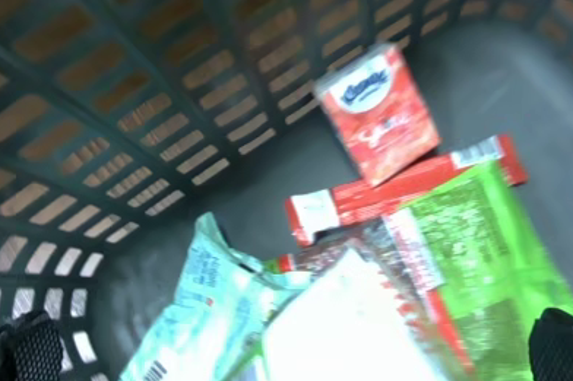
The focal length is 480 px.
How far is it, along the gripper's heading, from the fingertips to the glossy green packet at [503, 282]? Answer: about 139 millimetres
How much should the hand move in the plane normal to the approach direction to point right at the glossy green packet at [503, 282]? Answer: right: 116 millimetres, then down: 102 millimetres
